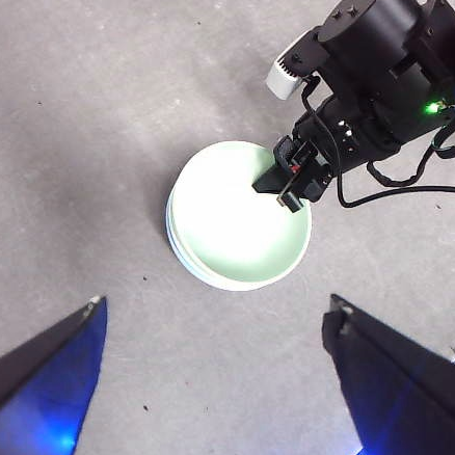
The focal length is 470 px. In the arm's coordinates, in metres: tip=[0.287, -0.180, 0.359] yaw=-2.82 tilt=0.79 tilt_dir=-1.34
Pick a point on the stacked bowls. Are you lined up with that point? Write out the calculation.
Stacked bowls: at (236, 221)
Where the gripper would land if lowered vertically: (188, 396)
Error right in the image ≈ 0.042 m
Error up in the image ≈ 0.156 m
Image right, in the arm's axes = (cos(yaw), sin(yaw)) = (cos(-2.82), sin(-2.82)) = (-0.949, -0.316)
Image up, in the arm's axes = (-sin(yaw), cos(yaw)) = (0.316, -0.949)
Move = error right · image right + error up · image up = 0.042 · (-0.949, -0.316) + 0.156 · (0.316, -0.949) = (0.009, -0.161) m
New position = tip + move = (0.287, -0.180) + (0.009, -0.161) = (0.296, -0.341) m
Distance to move = √(0.009² + (-0.161)²) = 0.161 m
Lined up (within 0.02 m)? 0.161 ≥ 0.02, so no
